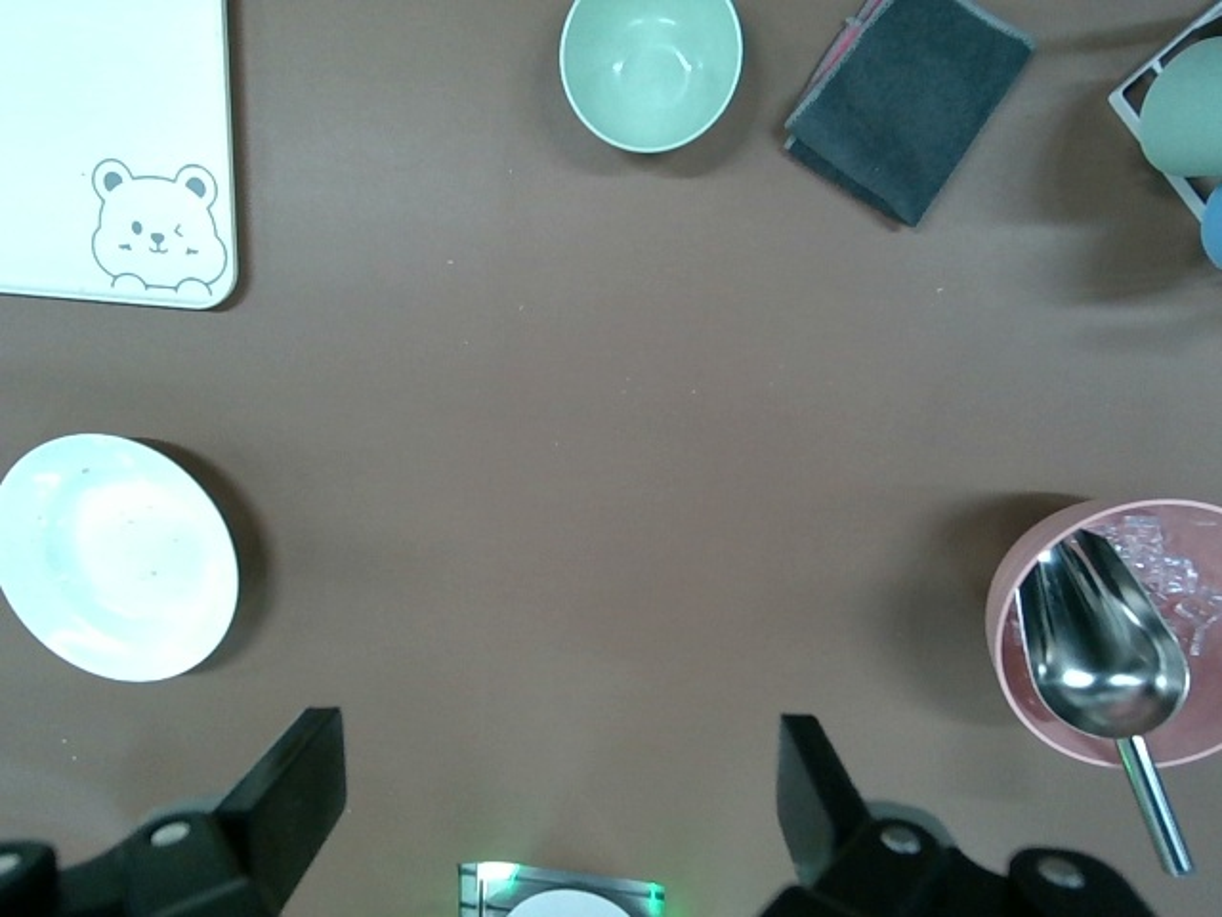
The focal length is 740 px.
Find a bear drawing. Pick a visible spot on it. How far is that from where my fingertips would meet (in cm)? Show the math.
Where the fingertips would meet: at (567, 730), depth ≈ 16.4 cm
Bear drawing: at (155, 239), depth ≈ 59.5 cm
Forward = object depth - fingertip depth = 59.5 - 16.4 = 43.1 cm
Right of the fingertips ≈ -36.3 cm
Down from the fingertips ≈ -24.0 cm
Total distance = √(forward² + right² + down²) = √(43.1² + (-36.3)² + (-24.0)²) = 61.2 cm
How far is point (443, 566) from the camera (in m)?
0.638
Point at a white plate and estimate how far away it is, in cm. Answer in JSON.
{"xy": [117, 545], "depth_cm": 65.4}
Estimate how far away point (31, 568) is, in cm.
65.0
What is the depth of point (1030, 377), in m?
0.555
